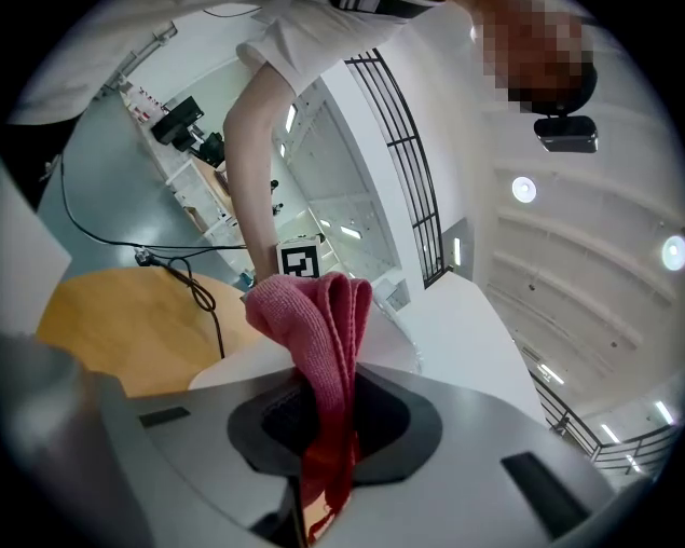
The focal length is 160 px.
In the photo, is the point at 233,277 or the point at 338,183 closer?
the point at 233,277

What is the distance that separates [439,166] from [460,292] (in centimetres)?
274.3

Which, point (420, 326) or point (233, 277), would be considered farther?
point (420, 326)

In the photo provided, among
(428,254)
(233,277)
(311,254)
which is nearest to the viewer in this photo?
(311,254)

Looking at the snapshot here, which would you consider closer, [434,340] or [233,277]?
[233,277]

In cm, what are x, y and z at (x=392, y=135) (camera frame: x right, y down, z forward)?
(82.2, -228.4, 220.4)

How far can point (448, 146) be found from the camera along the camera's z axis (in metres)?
2.759

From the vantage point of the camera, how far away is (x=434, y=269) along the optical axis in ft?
12.642

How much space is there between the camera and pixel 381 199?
246.7 cm

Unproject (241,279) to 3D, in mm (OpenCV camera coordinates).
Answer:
(-1400, 72, 2043)

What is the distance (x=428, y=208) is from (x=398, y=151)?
4.228 ft

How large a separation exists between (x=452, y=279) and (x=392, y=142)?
3.136 metres

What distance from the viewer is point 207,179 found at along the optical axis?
155.3cm

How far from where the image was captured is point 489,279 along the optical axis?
504.1 cm

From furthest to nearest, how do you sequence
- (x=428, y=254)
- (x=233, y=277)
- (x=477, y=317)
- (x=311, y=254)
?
(x=428, y=254)
(x=477, y=317)
(x=233, y=277)
(x=311, y=254)

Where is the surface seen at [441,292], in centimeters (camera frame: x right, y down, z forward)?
(221.9, 40.5, 333.5)

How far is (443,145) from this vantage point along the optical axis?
2.718 meters

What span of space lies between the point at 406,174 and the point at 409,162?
0.743 feet

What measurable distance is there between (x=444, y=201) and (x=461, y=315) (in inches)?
99.15

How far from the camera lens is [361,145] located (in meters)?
2.044

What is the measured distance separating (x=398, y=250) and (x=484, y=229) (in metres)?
3.403

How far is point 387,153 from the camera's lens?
7.150 ft

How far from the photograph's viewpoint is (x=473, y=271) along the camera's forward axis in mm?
4462
